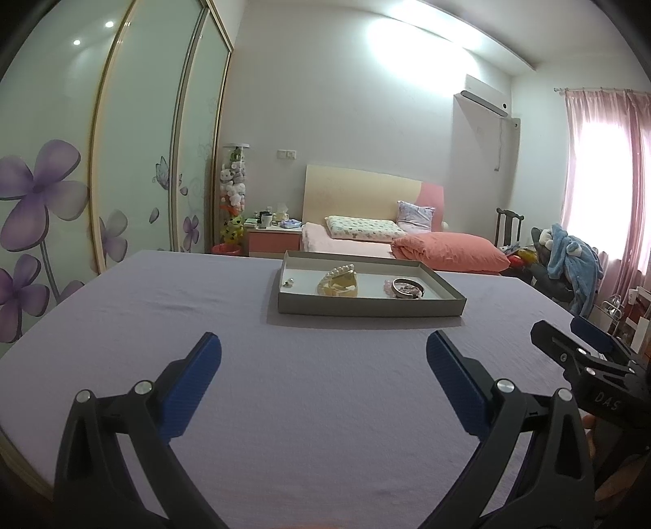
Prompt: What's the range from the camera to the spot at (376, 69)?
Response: 191.3 cm

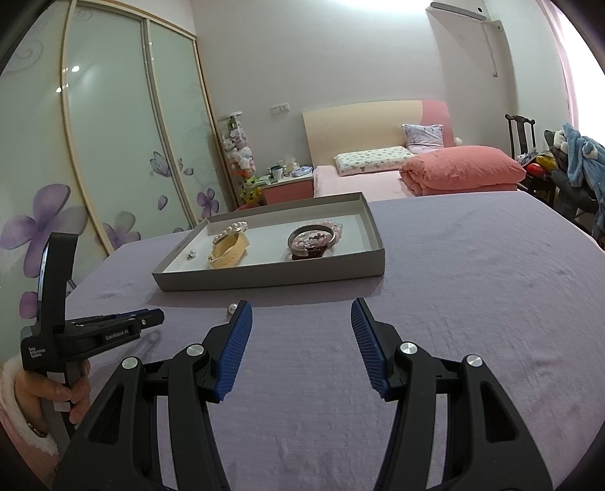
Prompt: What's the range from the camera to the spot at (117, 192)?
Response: 91.5 cm

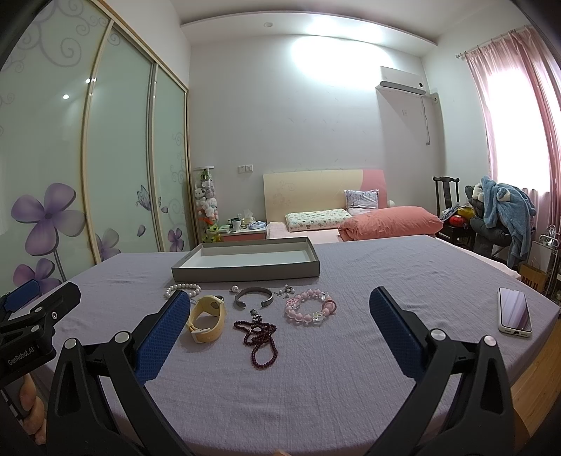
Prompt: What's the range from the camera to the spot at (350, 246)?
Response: 60.1 cm

